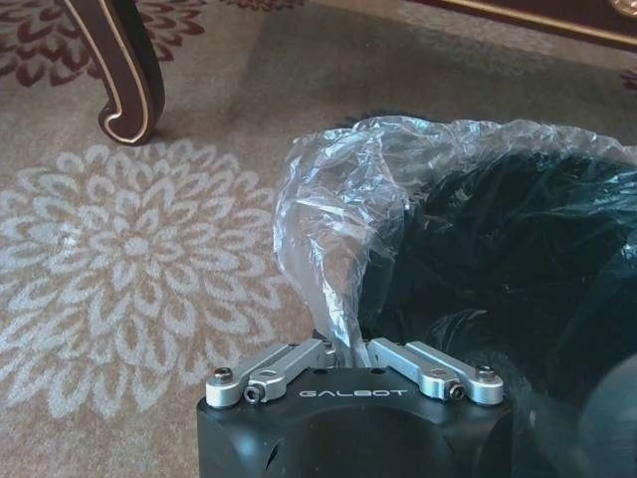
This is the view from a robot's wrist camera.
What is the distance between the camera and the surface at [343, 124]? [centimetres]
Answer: 78.7cm
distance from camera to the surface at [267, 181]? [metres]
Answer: 0.667m
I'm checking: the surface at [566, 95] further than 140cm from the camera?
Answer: No
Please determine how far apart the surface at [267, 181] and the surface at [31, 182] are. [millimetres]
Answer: 356mm
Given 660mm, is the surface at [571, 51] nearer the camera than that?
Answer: No
